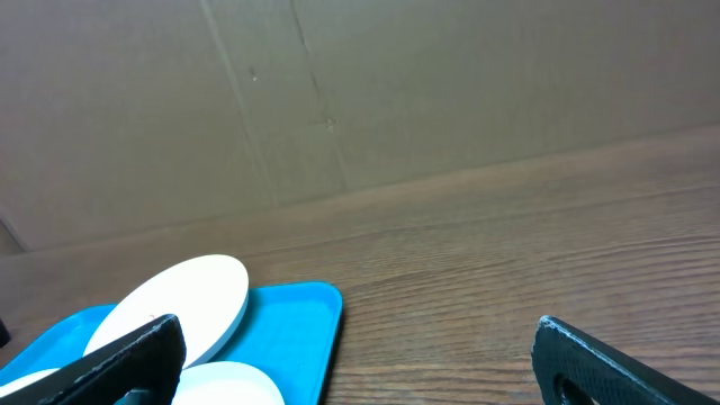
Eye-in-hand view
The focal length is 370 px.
Measured sideways from the fingers, the position of the plate at 198,290 is 20 centimeters to the left.
Ignoring sideways offset, the plate at 198,290 is ahead of the fingertips along the gripper's axis by 30 centimeters.
